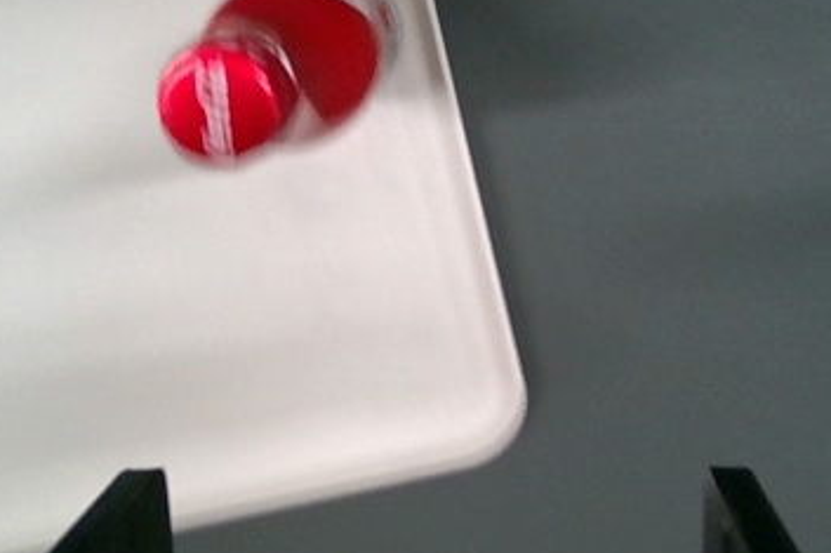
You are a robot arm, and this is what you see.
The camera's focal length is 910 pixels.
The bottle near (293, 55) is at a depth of 211 mm.
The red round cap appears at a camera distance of 195 mm.
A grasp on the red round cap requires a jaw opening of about 30 mm.
